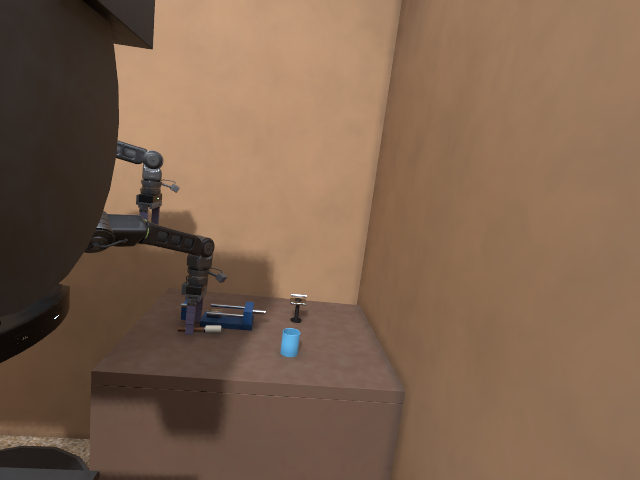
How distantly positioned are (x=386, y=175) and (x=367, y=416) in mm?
893

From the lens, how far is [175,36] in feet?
5.142

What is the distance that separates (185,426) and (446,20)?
1.343 metres

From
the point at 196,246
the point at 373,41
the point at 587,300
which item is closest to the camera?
the point at 587,300

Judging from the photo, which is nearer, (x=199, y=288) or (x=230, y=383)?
(x=230, y=383)

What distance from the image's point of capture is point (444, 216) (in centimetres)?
97.8

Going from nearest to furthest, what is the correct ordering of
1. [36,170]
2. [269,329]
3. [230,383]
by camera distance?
[36,170]
[230,383]
[269,329]

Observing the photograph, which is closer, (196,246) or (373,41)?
(196,246)

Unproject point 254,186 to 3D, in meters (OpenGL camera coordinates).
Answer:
(-0.285, 0.233, -1.706)

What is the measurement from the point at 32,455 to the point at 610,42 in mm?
1974

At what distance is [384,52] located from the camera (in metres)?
1.650

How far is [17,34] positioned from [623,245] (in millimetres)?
683

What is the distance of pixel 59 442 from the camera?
1816 mm

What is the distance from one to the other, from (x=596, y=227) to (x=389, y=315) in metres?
0.879

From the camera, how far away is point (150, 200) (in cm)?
134.5

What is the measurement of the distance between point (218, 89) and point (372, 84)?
0.647m

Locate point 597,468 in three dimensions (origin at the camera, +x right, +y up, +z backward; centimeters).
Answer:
(33.3, -27.4, -47.0)

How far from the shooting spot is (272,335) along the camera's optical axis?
4.484 feet

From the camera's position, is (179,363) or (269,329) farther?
(269,329)

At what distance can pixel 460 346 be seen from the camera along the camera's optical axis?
2.720ft

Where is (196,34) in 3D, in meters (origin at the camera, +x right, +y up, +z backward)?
(-0.496, 0.825, -1.573)

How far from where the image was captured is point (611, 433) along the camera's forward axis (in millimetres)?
456

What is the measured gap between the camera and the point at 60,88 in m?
0.445
